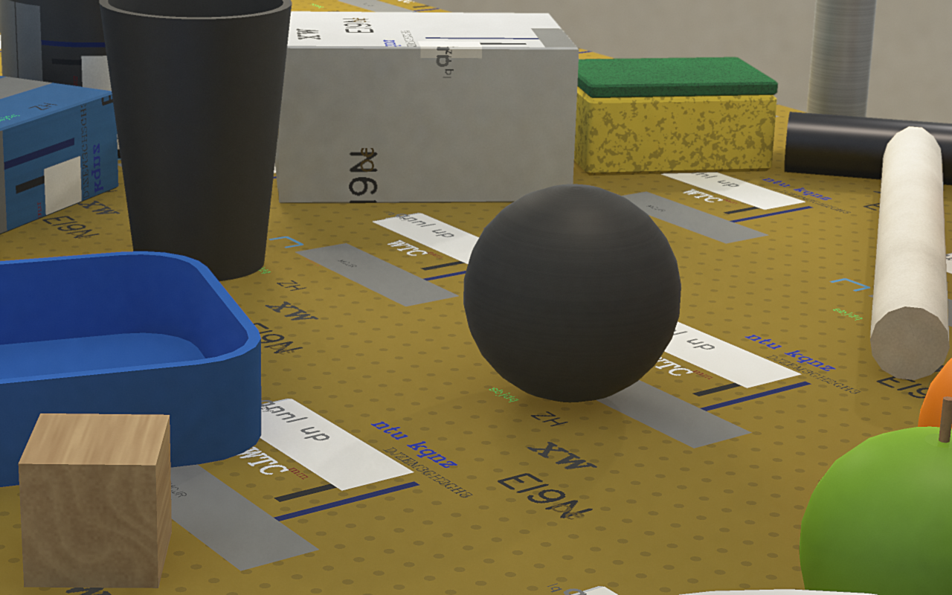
Question: Can you tell how far the surface at <270, 330> is from the camera, in centimeters? Number only.
Answer: 67.8

Question: From where this photo was taken, how far away is the block at <96, 500>, in centimeters? Number only.
Answer: 48.7

Question: Distance of the sponge at <673, 116> from camera < 50 cm? True or false?
Answer: False

Question: How far off is the box at <425, 108> from whoever took this picture, in centimeters? Number only.
Answer: 82.1

Question: I'm wondering how far the sponge at <673, 116> is from the hammer at <902, 224>. In centimeters, please. Number only.
Answer: 17.1

